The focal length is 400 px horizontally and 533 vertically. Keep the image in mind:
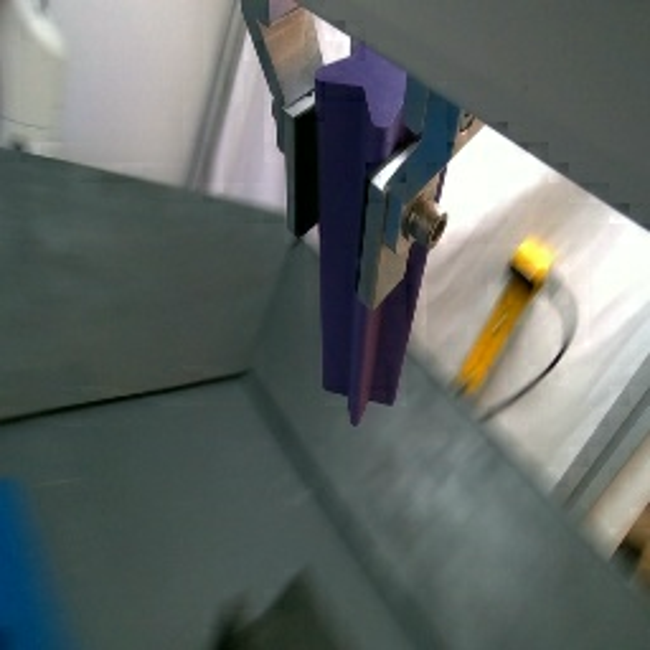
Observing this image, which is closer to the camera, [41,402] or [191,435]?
[41,402]

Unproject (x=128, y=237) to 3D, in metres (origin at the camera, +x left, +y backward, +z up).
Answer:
(0.232, -0.485, 0.083)

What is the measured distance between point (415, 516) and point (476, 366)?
202 mm

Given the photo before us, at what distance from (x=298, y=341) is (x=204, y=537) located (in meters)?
0.275

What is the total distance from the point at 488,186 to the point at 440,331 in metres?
0.180

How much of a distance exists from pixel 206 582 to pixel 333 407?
251 millimetres

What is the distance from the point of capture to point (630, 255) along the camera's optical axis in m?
0.507

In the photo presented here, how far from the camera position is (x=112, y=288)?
46.9cm

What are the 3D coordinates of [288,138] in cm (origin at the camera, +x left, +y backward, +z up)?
(0.9, -12.4, 4.4)

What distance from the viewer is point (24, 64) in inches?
19.03

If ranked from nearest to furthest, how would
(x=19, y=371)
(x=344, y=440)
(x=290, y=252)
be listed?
(x=19, y=371) < (x=344, y=440) < (x=290, y=252)

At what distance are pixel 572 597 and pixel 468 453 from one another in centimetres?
15.5

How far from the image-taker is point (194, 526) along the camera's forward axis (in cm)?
41.1

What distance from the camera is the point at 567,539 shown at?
0.458 meters

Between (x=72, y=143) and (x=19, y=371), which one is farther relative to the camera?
(x=72, y=143)

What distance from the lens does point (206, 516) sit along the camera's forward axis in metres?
0.425

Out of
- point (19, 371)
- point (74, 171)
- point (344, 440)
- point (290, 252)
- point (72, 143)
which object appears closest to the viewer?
point (19, 371)

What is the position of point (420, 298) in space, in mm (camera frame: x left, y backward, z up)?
(-168, -651, 36)

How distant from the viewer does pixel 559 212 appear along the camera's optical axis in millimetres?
542

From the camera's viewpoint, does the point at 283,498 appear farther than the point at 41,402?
Yes

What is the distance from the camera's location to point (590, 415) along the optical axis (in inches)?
21.11

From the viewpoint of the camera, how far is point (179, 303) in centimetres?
53.4
